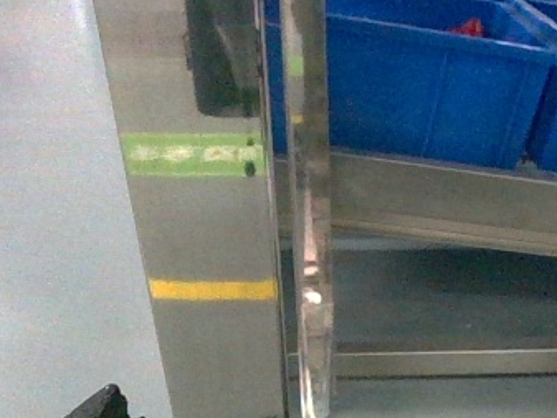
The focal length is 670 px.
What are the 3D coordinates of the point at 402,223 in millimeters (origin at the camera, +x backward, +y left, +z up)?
(-854, -161, -19)

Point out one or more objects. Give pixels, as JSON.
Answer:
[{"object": "steel rack post", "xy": [214, 268]}]

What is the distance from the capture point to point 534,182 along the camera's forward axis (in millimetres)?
814

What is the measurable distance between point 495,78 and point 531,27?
15.2 centimetres

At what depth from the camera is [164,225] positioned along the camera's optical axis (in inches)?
7.19

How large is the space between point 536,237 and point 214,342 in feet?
2.441

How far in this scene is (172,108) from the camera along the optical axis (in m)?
0.172

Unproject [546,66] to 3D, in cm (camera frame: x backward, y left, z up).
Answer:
(-79.3, -32.7, 17.5)

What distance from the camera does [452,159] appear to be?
33.91 inches

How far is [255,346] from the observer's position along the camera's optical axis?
19.5cm

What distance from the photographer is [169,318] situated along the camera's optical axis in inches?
7.62

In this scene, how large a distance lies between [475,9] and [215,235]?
1.001m

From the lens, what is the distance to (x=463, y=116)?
832mm

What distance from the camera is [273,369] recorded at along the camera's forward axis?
0.652 ft
